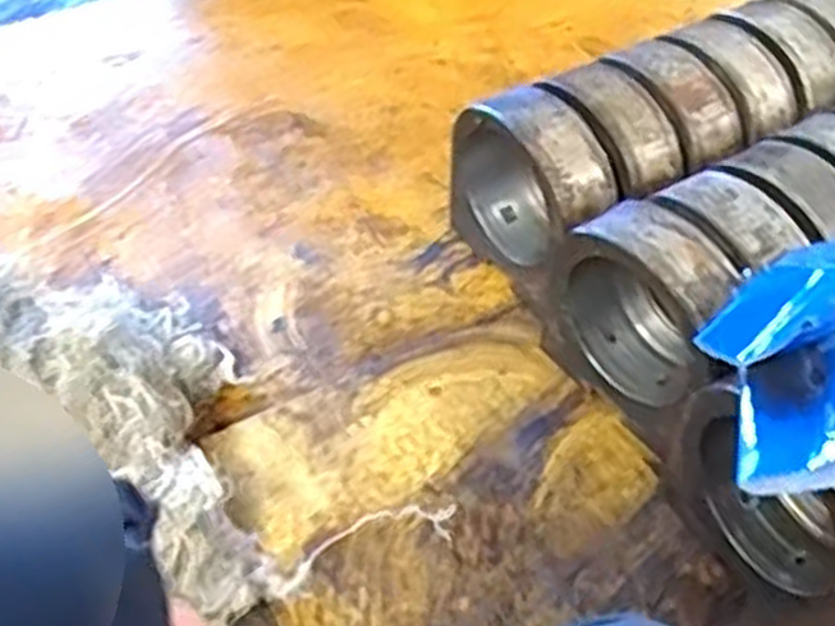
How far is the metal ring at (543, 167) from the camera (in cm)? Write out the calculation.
Opposite edges: (533, 86), (533, 268)
Real size ≈ 21.8 cm
Size in the image = 268 − 86 = 182 px
Focal length ≈ 1010 px
Depth = focal length × real size / size in the image = 1010 × 21.8 / 182 = 121.0 cm
